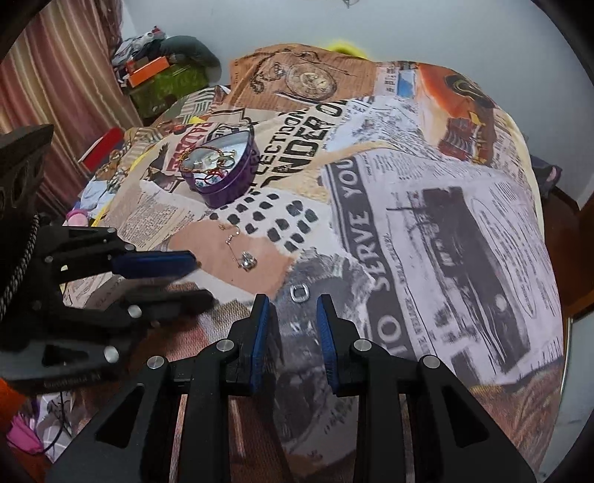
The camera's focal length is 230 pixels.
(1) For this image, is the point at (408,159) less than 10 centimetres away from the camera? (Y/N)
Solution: N
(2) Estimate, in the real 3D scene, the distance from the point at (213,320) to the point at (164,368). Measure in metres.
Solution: 0.06 metres
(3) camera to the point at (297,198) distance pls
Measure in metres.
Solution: 0.17 metres
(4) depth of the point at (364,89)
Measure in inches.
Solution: 18 inches
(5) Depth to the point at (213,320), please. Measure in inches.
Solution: 5 inches
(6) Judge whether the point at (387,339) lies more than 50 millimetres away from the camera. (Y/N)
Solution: Y
